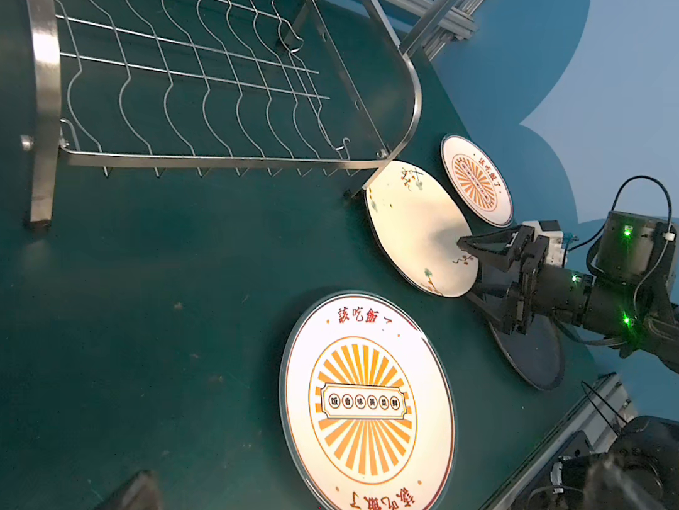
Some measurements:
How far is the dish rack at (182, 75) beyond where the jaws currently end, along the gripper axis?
37.9 cm or so.

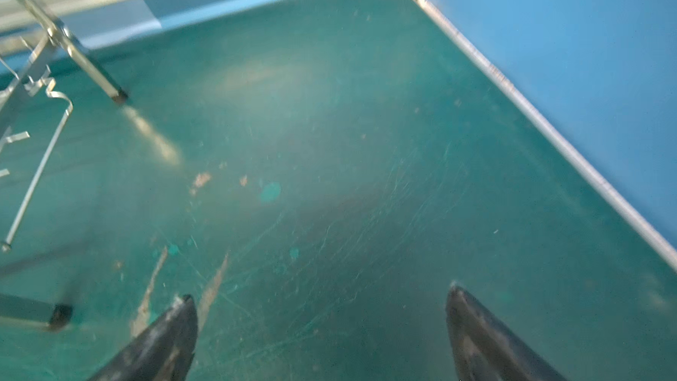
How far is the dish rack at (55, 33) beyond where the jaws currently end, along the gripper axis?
20.1 cm or so.

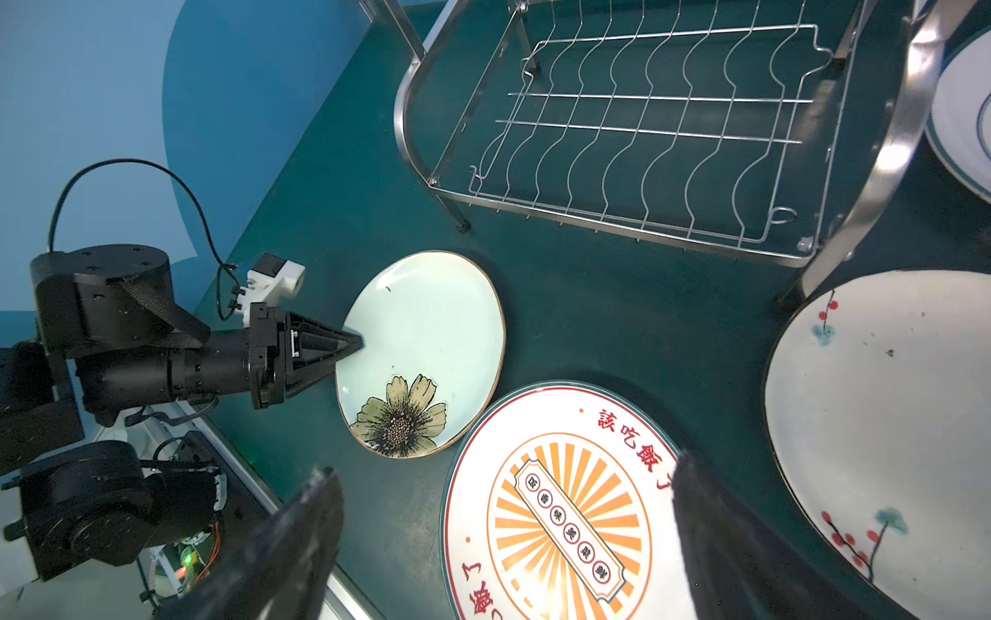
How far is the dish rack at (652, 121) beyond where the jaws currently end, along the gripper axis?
33.9 cm or so.

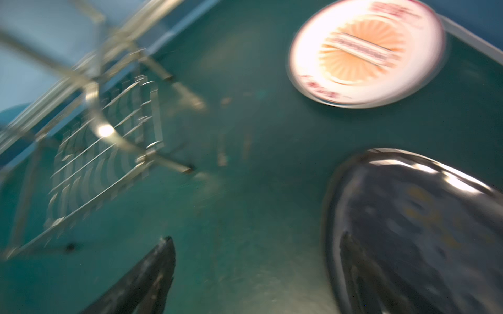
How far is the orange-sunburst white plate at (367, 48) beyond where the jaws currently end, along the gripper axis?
22.0 cm or so.

